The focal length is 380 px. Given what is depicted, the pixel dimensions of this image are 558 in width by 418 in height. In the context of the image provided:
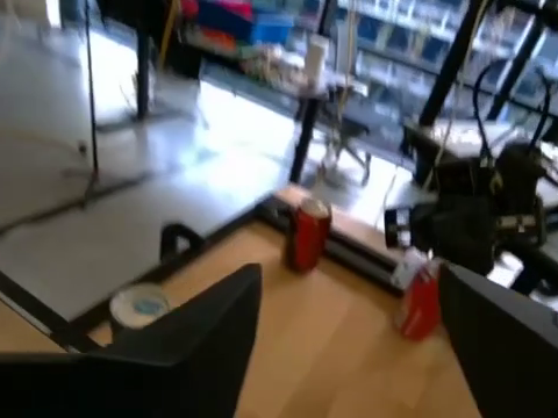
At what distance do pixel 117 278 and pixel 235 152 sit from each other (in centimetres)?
150.2

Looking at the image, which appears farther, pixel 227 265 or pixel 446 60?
pixel 446 60

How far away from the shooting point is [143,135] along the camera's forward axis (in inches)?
110.46

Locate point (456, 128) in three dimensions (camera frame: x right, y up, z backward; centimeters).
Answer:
(53.8, 24.6, -109.7)

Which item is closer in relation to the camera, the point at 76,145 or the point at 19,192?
the point at 19,192

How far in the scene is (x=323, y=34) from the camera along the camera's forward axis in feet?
8.38

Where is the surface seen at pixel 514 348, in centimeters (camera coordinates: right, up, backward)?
(4.5, -2.7, -6.7)

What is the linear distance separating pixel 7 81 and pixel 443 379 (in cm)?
357.3

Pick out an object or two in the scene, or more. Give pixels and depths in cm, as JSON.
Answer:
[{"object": "silver-topped can", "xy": [143, 308], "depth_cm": 35.8}]

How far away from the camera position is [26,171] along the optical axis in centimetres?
214.9

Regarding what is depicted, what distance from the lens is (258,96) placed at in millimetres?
3898

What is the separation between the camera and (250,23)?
233.8 cm

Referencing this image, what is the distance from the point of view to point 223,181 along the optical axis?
8.324 feet

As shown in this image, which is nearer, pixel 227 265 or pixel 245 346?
pixel 245 346

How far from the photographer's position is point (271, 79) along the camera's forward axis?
6.766 ft

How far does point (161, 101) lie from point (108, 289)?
2262mm

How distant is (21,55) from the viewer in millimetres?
3505

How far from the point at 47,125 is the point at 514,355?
303.0cm
